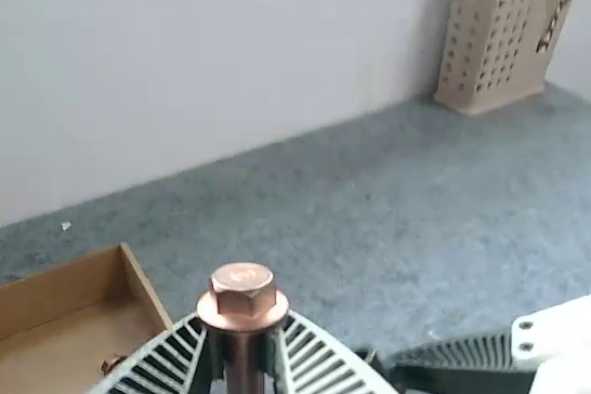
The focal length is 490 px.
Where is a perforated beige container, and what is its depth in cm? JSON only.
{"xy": [495, 39], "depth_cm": 54.5}
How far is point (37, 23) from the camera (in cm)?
39.4
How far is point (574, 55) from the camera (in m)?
0.708
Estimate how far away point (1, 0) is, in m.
0.374
